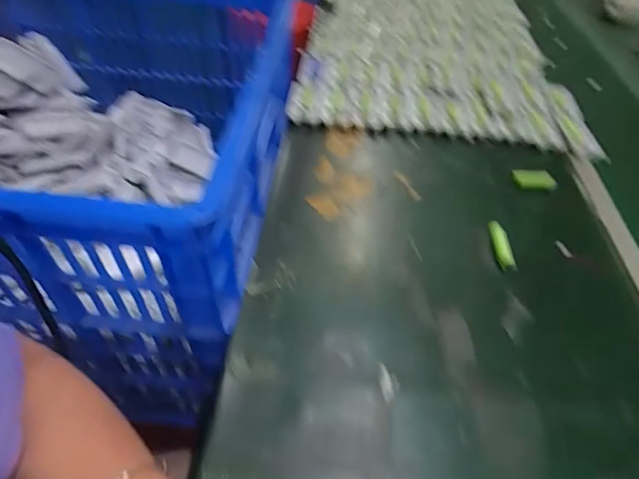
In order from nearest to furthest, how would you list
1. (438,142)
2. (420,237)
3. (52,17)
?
(420,237) → (438,142) → (52,17)

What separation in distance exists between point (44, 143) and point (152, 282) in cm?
44.9

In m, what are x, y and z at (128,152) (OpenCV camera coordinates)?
(-0.289, -0.133, 0.634)

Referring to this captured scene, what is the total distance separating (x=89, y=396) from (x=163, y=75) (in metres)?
0.576

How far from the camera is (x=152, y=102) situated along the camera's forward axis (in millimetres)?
692

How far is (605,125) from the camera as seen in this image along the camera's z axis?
0.714m

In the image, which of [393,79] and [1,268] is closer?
[1,268]

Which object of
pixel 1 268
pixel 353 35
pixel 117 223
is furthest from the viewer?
pixel 353 35

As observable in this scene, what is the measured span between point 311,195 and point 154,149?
0.944ft

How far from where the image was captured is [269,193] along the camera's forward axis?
489mm

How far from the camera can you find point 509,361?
0.372m

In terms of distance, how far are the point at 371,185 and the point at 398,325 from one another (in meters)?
0.208

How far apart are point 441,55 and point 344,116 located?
0.964ft

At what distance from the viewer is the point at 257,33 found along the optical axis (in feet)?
2.088

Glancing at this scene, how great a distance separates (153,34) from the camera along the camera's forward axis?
26.06 inches

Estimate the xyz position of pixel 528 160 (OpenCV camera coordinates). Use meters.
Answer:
(0.287, -0.109, 0.562)

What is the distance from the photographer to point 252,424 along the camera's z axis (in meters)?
0.322

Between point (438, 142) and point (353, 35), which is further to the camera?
point (353, 35)

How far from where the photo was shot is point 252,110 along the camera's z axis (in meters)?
0.725

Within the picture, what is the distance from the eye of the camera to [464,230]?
1.548ft

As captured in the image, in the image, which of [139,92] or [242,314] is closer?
[242,314]

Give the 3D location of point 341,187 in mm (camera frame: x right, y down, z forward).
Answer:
(28, -66, 522)

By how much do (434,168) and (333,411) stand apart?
35.0 cm
